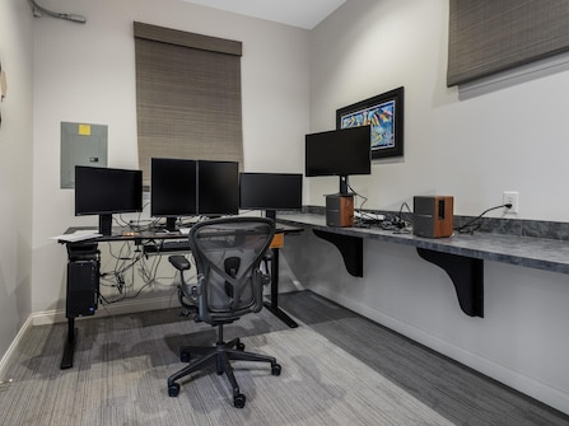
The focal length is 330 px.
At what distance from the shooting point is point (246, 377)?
2063mm

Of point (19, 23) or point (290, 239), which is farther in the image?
point (290, 239)

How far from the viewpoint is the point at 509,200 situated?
1.99 m

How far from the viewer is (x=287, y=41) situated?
12.1ft

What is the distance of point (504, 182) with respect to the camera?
202 cm

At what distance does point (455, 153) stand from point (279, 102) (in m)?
2.02

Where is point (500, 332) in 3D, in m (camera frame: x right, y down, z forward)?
(1.27, 0.70, 2.08)

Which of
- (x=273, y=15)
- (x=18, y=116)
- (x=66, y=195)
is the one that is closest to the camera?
(x=18, y=116)

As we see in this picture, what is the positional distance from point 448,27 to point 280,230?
1.86 meters

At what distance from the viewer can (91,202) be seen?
233cm

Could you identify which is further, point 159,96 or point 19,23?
point 159,96

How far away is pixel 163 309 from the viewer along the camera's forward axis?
3.21 meters

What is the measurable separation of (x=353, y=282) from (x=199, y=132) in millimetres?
2082

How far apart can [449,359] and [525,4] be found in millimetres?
2195

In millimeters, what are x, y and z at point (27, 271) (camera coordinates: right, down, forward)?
(-2078, 467, 2589)

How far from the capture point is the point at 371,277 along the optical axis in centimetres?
301

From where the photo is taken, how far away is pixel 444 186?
236 cm

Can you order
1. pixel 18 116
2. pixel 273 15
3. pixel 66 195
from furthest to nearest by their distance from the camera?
pixel 273 15, pixel 66 195, pixel 18 116

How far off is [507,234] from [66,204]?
3.27m

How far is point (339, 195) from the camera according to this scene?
7.99 feet

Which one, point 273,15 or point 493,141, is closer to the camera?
point 493,141

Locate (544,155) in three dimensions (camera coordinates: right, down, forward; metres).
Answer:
(1.38, -0.31, 1.85)

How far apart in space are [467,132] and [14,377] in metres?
3.21
